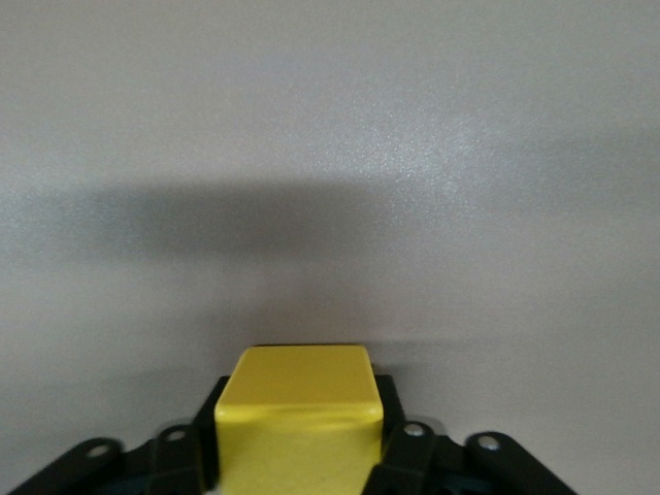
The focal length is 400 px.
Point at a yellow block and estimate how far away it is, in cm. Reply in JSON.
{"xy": [299, 407], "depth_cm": 11.7}
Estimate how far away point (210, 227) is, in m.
0.15
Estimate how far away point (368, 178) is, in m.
0.15
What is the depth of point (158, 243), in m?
0.15
